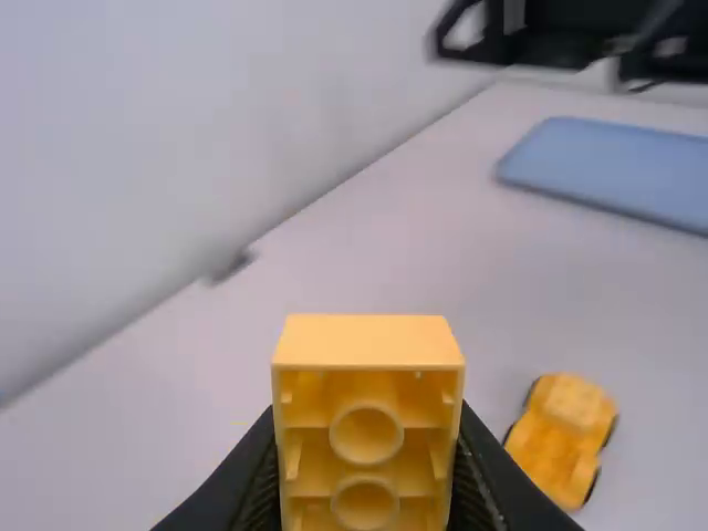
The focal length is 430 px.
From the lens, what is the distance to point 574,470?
10.98 inches

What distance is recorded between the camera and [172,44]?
42.7 cm

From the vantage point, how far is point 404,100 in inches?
30.59

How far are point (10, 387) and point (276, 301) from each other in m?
0.257

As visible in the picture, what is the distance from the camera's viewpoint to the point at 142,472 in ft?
1.107

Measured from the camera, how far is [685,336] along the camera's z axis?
39.8 centimetres

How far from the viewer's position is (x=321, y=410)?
77 millimetres

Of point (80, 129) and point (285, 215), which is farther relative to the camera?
point (285, 215)

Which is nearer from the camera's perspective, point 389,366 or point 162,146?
point 389,366

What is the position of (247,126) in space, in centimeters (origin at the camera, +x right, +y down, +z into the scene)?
(-14.2, -17.5, 52.5)

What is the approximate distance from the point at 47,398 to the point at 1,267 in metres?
0.129

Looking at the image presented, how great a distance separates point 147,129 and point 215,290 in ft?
0.614

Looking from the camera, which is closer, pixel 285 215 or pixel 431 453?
pixel 431 453

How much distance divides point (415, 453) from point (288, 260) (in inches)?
18.63

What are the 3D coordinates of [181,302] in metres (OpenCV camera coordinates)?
(-0.209, 0.038, 0.495)

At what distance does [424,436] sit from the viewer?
0.263 feet

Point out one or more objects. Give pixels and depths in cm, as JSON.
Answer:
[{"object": "yellow block", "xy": [367, 425], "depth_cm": 7.9}, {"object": "car", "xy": [563, 439], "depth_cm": 30.1}]

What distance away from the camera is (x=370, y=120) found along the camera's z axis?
712mm
